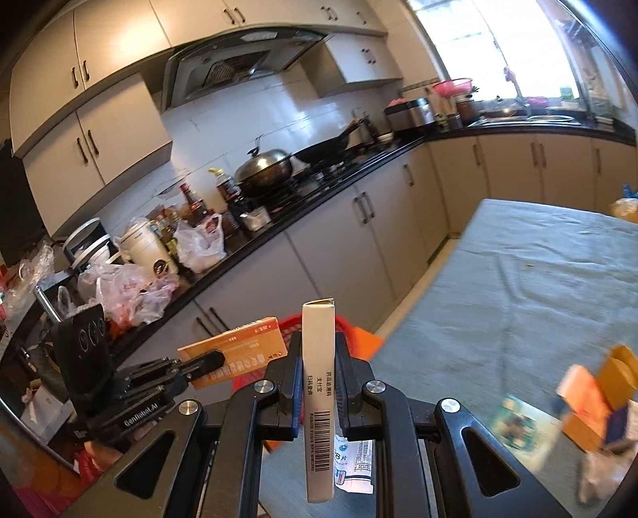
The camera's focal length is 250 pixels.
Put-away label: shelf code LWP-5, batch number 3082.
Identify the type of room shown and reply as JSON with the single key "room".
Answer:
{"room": "kitchen"}
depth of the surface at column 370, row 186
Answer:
Around 104.8 cm.
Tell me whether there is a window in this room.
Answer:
Yes, there is a window above the far counter.
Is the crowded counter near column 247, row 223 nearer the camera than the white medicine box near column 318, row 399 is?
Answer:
No.
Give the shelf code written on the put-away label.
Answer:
The shelf code is LWP-5.
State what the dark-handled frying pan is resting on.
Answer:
The frying pan is resting on the stove.
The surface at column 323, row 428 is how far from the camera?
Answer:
Around 9.5 cm.
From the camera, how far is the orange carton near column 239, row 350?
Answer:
Around 21.1 cm.
